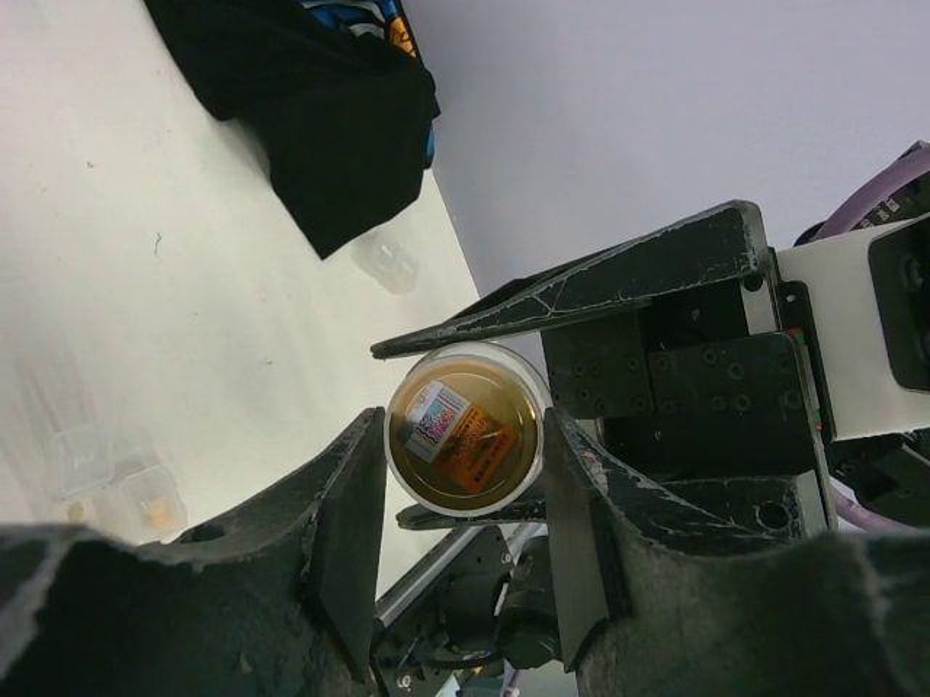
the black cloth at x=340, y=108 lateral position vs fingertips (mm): left by 104
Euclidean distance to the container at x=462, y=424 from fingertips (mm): 11
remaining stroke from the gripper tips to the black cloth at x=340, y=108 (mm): 369
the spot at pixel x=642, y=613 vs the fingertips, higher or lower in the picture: lower
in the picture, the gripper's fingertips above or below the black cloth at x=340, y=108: below
